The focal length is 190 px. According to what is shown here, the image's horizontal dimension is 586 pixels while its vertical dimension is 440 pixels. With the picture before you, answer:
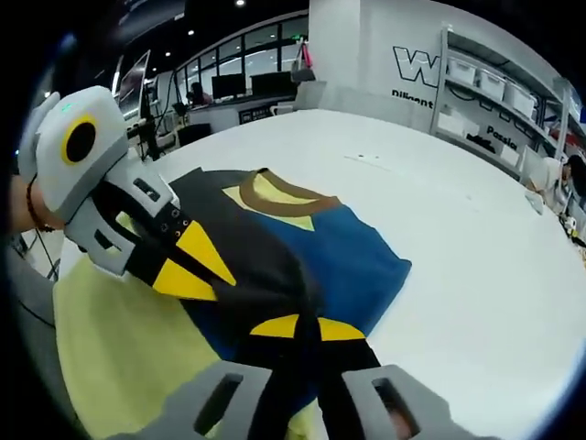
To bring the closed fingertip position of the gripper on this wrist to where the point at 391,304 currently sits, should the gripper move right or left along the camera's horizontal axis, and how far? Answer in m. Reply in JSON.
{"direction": "right", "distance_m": 0.055}

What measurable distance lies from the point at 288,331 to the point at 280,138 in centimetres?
44.3

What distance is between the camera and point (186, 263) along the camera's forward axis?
0.106 metres

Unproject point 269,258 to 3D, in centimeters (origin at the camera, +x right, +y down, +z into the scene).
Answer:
(-2.9, 2.4, 15.5)

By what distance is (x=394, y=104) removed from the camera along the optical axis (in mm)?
749

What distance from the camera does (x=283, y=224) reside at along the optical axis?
0.628 feet

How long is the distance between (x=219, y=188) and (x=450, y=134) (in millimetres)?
1924

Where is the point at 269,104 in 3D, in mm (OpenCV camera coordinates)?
(-405, -1454, 1874)

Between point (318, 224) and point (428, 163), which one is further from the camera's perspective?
point (428, 163)

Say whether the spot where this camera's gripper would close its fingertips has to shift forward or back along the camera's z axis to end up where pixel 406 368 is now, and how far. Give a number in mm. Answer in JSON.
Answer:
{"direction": "back", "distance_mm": 37}

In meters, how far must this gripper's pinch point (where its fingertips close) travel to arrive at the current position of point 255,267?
0.060

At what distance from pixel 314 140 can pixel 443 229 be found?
0.338 m

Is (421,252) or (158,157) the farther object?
(158,157)

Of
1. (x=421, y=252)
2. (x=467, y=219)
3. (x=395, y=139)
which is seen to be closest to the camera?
(x=421, y=252)

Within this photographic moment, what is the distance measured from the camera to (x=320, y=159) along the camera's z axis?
325mm

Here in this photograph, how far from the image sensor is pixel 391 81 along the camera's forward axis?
5.379ft

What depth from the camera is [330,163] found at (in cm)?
31.5

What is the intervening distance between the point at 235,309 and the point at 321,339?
6.2cm

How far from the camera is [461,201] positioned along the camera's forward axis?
24.8 cm

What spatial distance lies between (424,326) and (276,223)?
16.3cm

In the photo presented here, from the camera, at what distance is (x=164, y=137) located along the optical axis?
2.770 metres

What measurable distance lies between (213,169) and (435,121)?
188.0 cm

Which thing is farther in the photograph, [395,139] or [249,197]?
[395,139]

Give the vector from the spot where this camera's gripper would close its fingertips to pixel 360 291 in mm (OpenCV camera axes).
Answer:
(29, -10, 5)

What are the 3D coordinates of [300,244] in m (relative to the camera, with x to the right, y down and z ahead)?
(-0.003, 0.013, 0.172)

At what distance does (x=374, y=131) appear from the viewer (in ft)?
1.781

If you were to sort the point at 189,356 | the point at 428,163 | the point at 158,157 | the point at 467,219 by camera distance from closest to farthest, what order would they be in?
the point at 189,356 < the point at 467,219 < the point at 428,163 < the point at 158,157
